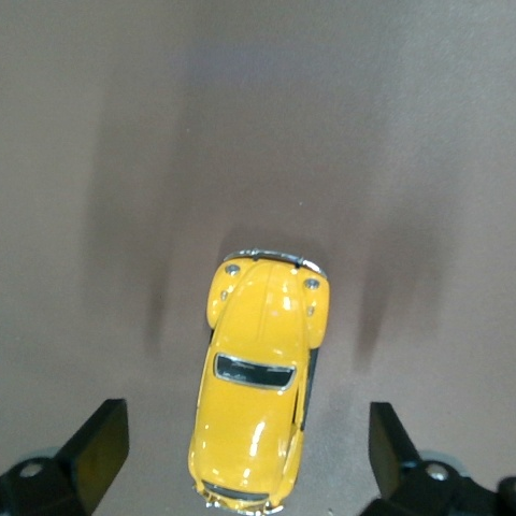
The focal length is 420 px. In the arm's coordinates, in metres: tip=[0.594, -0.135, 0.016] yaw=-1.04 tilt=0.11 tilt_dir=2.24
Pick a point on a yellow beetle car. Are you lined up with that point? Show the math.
Yellow beetle car: at (269, 298)
Going straight down, the gripper lands at: (252, 411)
Error right in the image ≈ 0.008 m
Error up in the image ≈ 0.047 m
Image right, in the arm's axes = (cos(yaw), sin(yaw)) = (cos(-1.04), sin(-1.04)) = (0.506, -0.862)
Image up, in the arm's axes = (-sin(yaw), cos(yaw)) = (0.862, 0.506)
Move = error right · image right + error up · image up = 0.008 · (0.506, -0.862) + 0.047 · (0.862, 0.506) = (0.045, 0.017) m
Target = tip + move = (0.594, -0.135) + (0.045, 0.017) = (0.639, -0.118) m
Length of the move = √(0.045² + 0.017²) = 0.048 m
Lined up (within 0.02 m)? 0.048 ≥ 0.02, so no
